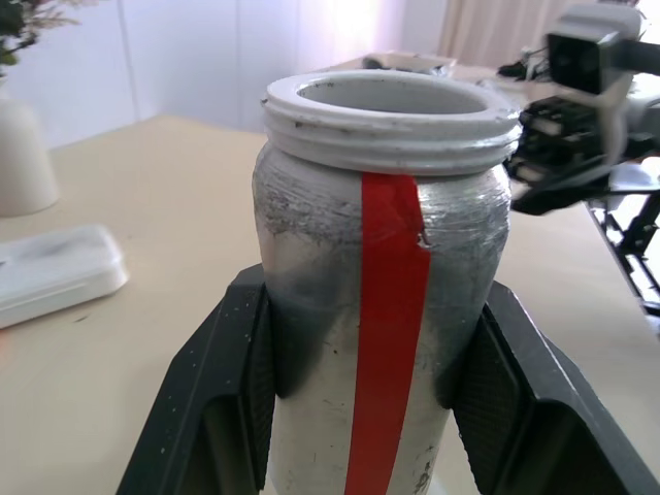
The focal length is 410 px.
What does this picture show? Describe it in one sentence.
A dark gripper holds a worn white and silver container with a red stripe above a light tabletop, with other items blurred in the background.
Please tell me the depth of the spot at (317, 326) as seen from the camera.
6.6 centimeters
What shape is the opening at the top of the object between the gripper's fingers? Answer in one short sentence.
The opening is round.
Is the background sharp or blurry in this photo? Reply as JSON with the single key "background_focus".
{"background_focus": "blurry"}
